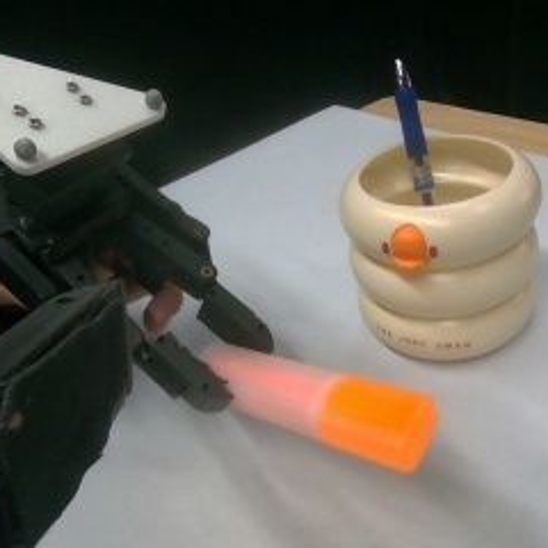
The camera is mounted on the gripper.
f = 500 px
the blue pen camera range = 0.279 m
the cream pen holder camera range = 0.229 m
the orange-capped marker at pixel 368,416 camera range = 0.167 m
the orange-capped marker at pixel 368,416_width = 0.024 m
